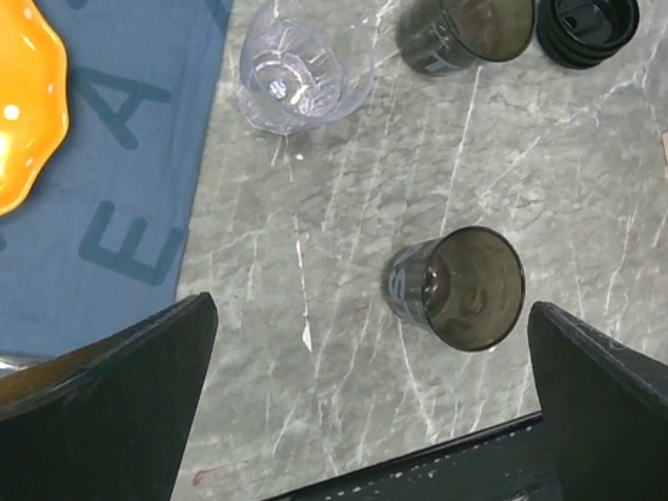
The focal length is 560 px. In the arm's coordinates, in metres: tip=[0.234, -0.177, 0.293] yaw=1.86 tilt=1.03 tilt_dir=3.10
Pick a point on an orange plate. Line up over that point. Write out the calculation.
Orange plate: at (2, 57)
Going straight down, the gripper lands at: (192, 288)
Gap right in the image ≈ -0.119 m
Gap up in the image ≈ 0.140 m
Image right, in the arm's axes = (cos(yaw), sin(yaw)) = (cos(1.86), sin(1.86)) = (-0.285, 0.958)
Image up, in the arm's axes = (-sin(yaw), cos(yaw)) = (-0.958, -0.285)
Move = gap right × image right + gap up × image up = -0.119 × (-0.285, 0.958) + 0.140 × (-0.958, -0.285) = (-0.100, -0.154) m
New position = tip + move = (0.234, -0.177) + (-0.100, -0.154) = (0.134, -0.331) m
Length of the move = √((-0.100)² + (-0.154)²) = 0.184 m
Lined up to begin with (within 0.02 m)? 0.184 ≥ 0.02, so no
